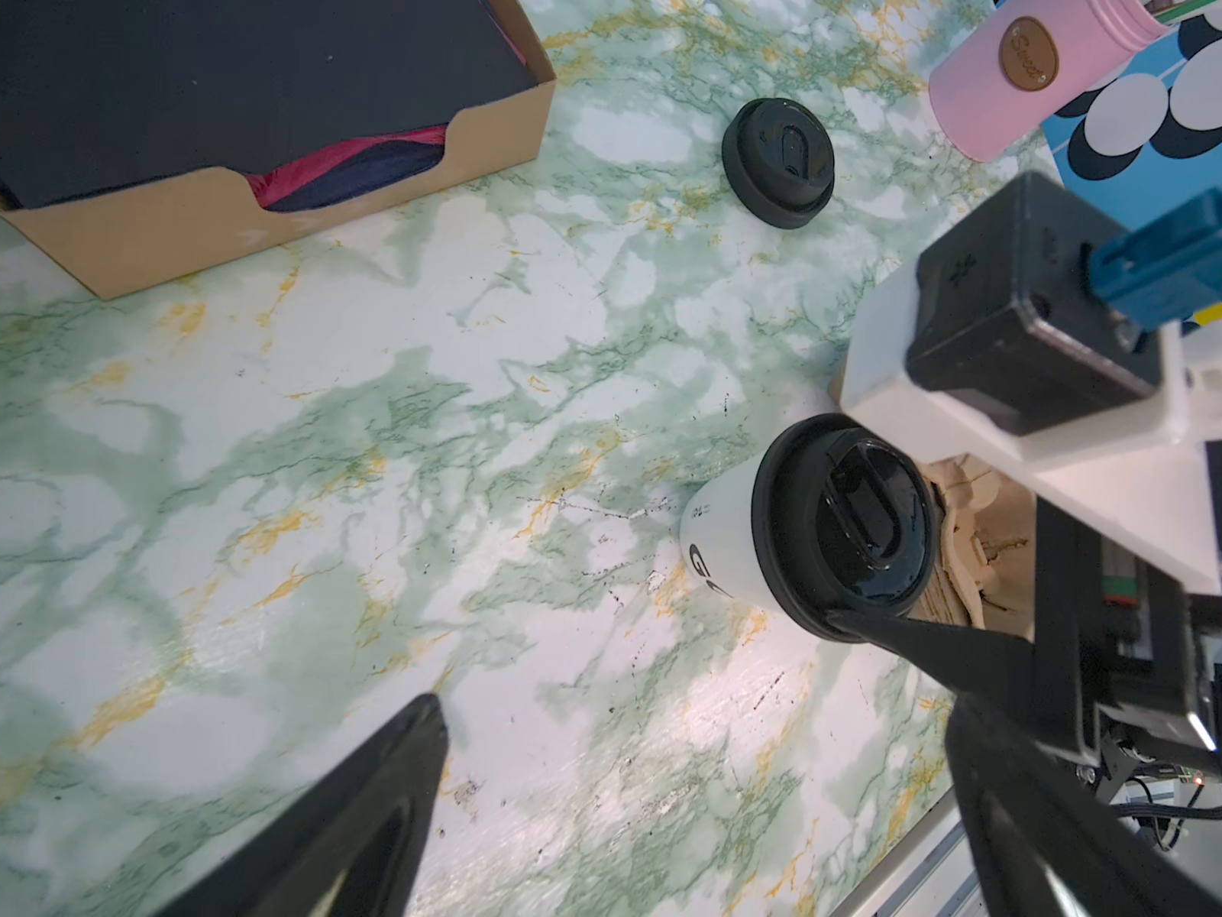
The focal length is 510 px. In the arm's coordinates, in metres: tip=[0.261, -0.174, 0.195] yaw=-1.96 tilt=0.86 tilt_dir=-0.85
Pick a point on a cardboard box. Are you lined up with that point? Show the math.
Cardboard box: at (134, 237)
Spot straight below the gripper: (515, 639)
Gap right in the picture ≈ -0.155 m
Gap up in the picture ≈ 0.140 m
Picture right, in the arm's axes = (cos(yaw), sin(yaw)) = (cos(-1.96), sin(-1.96)) = (-0.379, -0.925)
Picture up, in the arm's axes = (-sin(yaw), cos(yaw)) = (0.925, -0.379)
Move = gap right × picture right + gap up × picture up = -0.155 × (-0.379, -0.925) + 0.140 × (0.925, -0.379) = (0.188, 0.090) m
Goal = tip + move = (0.261, -0.174) + (0.188, 0.090) = (0.449, -0.084) m
Length of the move = √(0.188² + 0.090²) = 0.208 m
Lined up (within 0.02 m)? 0.208 ≥ 0.02, so no
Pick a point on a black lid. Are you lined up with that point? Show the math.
Black lid: at (776, 141)
Spot straight below the gripper: (515, 639)
Gap right in the picture ≈ 0.144 m
Gap up in the picture ≈ 0.307 m
Picture right, in the arm's axes = (cos(yaw), sin(yaw)) = (cos(-1.96), sin(-1.96)) = (-0.379, -0.925)
Picture up, in the arm's axes = (-sin(yaw), cos(yaw)) = (0.925, -0.379)
Move = gap right × picture right + gap up × picture up = 0.144 × (-0.379, -0.925) + 0.307 × (0.925, -0.379) = (0.229, -0.250) m
Goal = tip + move = (0.261, -0.174) + (0.229, -0.250) = (0.490, -0.424) m
Length of the move = √(0.229² + (-0.250)²) = 0.339 m
Lined up (within 0.02 m)? 0.339 ≥ 0.02, so no
